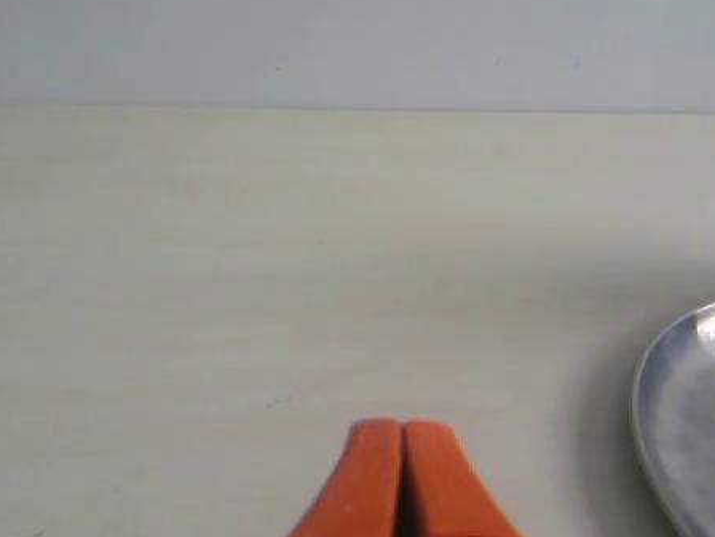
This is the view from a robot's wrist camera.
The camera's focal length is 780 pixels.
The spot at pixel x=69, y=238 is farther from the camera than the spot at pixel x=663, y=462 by 0.152 m.
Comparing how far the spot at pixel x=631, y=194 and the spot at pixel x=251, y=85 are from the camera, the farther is the spot at pixel x=251, y=85.
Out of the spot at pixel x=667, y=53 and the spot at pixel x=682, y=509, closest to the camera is the spot at pixel x=682, y=509.
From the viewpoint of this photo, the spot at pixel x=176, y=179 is 0.554 m away.
